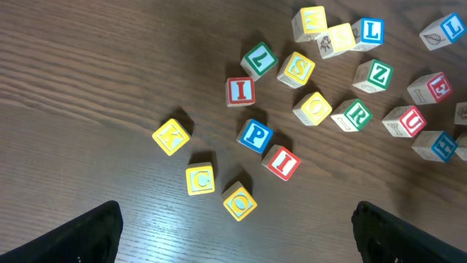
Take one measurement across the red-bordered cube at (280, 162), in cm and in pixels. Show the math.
True span ≈ 3.1 cm
Edge pixels: (273, 172), (289, 151)
Span in the image = sqrt((289 - 273)^2 + (172 - 151)^2) = 26 px
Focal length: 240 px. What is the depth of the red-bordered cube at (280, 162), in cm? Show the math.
Depth = focal length * true span / span in the image = 240 * 3.1 / 26 = 28.6 cm
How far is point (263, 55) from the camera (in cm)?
27.0
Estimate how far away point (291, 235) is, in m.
0.31
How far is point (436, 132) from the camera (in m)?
0.31
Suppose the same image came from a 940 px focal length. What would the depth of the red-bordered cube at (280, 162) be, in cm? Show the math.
Depth = focal length * true span / span in the image = 940 * 3.1 / 26 = 112.1 cm
